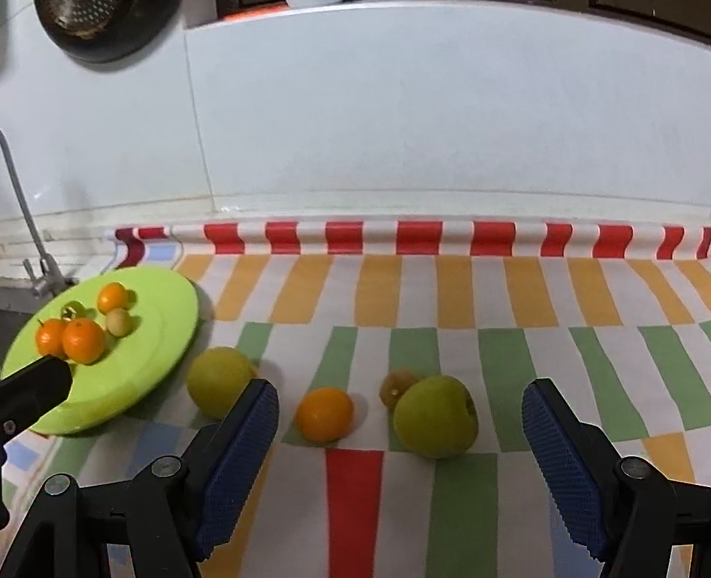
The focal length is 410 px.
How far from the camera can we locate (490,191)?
0.389 meters

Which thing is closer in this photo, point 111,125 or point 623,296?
point 623,296

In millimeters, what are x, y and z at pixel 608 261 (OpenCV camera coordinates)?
(266, -27, 377)

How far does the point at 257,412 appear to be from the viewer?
0.340 feet

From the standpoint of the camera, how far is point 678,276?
342 millimetres

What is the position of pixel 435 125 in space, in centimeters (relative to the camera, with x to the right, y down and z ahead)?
(7.3, -15.2, 35.7)

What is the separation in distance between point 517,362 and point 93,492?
281mm

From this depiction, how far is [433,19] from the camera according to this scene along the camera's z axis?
11.73 inches

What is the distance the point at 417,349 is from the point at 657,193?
0.321m

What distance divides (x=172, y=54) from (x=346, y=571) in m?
0.452

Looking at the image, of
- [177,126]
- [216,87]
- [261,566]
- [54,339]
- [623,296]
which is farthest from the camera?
[177,126]

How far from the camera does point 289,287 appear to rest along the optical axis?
1.272ft

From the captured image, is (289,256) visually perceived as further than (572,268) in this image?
Yes

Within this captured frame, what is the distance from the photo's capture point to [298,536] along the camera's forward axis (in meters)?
0.198

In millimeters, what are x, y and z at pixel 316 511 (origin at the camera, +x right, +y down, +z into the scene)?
(-25, 127, 211)

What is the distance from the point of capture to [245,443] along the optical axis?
0.094m

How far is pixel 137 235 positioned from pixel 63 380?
366 millimetres

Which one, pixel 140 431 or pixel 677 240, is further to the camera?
pixel 677 240

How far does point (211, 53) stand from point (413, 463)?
0.391 m

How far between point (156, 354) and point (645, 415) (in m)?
0.376

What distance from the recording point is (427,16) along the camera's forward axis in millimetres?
297

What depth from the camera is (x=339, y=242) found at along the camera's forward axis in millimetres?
423

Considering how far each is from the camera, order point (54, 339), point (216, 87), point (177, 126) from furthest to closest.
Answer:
point (177, 126) → point (216, 87) → point (54, 339)
